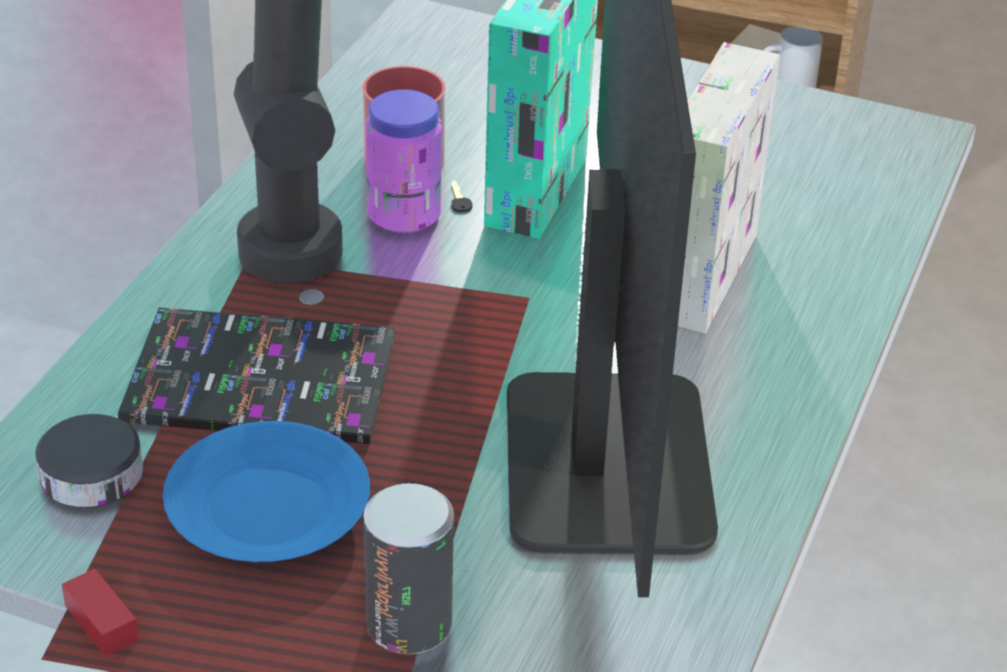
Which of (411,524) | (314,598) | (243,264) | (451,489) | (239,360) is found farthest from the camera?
(243,264)

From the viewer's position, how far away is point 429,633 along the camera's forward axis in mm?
1488

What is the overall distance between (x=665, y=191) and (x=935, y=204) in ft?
2.775

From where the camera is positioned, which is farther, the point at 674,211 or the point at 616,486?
the point at 616,486

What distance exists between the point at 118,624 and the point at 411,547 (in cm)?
23.9

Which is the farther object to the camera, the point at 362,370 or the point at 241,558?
the point at 362,370

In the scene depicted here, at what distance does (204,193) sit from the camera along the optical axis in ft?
9.850

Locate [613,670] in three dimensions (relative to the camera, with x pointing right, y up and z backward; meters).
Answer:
(0.083, -0.253, -1.496)

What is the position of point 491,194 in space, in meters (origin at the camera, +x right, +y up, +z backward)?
(-0.012, 0.137, -1.918)

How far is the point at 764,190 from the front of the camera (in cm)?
200.9

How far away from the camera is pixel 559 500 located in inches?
64.01

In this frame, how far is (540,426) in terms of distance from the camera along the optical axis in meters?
1.698

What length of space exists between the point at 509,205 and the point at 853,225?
346mm

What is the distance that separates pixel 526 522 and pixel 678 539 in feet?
0.405

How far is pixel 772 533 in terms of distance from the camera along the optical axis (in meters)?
1.618

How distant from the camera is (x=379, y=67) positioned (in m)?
2.176

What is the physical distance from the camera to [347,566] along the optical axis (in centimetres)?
157.3
